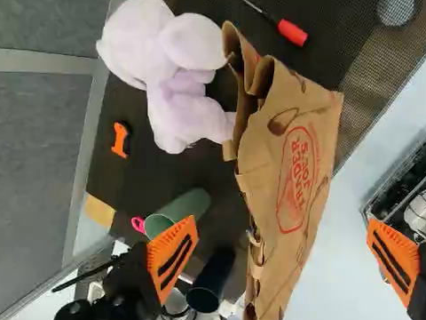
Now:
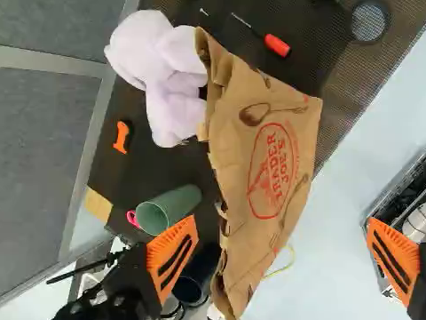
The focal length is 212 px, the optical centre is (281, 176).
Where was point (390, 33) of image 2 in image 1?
[421, 17]
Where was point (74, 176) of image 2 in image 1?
[71, 182]
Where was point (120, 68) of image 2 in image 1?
[115, 66]
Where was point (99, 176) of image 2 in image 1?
[99, 181]
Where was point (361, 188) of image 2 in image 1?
[369, 178]
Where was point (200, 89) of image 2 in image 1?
[205, 86]
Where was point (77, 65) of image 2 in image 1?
[65, 62]
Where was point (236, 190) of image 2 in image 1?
[267, 213]
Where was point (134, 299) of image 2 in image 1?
on the gripper
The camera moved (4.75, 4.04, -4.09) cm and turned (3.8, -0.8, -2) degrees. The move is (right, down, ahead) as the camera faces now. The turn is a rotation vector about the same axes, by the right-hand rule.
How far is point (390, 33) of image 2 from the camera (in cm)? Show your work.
In image 1: (421, 17)
Lens distortion: too large to triangulate
Estimated depth ≈ 44.9 cm
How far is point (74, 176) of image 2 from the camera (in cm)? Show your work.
In image 1: (71, 182)
Lens distortion: too large to triangulate
Estimated depth ≈ 69.4 cm
